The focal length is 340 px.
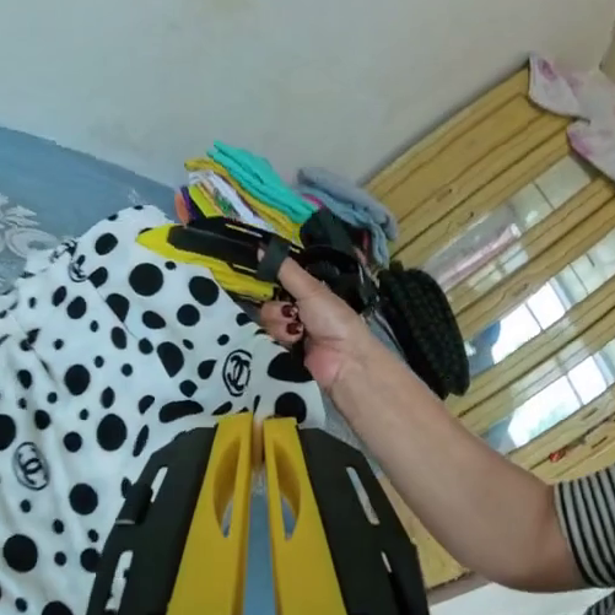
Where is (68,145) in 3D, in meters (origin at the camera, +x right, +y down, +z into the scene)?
(-0.566, -0.467, 0.733)

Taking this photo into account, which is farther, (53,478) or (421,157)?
(421,157)

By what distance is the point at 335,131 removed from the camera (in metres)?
1.43

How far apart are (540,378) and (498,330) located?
0.31m

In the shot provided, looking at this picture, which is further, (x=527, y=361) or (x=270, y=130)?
(x=527, y=361)

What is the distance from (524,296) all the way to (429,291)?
87.3cm

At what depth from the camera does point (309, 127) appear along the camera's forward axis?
4.329ft

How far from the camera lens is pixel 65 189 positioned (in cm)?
59.0

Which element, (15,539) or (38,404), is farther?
(38,404)

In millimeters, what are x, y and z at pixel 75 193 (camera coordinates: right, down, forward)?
(-449, -269, 612)

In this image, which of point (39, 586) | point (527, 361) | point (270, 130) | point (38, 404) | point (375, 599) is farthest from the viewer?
point (527, 361)

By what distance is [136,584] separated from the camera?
0.05 meters

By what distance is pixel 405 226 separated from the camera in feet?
5.89

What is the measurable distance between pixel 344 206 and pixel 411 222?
57.1 cm

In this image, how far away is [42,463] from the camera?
21.8cm

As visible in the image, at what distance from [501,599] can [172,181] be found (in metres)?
2.47

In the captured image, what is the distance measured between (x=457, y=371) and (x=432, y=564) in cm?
127.9

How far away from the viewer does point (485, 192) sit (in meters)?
1.65

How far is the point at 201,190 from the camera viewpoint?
0.90m

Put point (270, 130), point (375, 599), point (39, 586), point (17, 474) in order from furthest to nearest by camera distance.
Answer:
point (270, 130) > point (17, 474) > point (39, 586) > point (375, 599)

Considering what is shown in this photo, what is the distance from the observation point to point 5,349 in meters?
0.27

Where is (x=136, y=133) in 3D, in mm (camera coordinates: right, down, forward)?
(-440, -523, 871)

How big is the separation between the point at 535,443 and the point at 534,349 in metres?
0.47
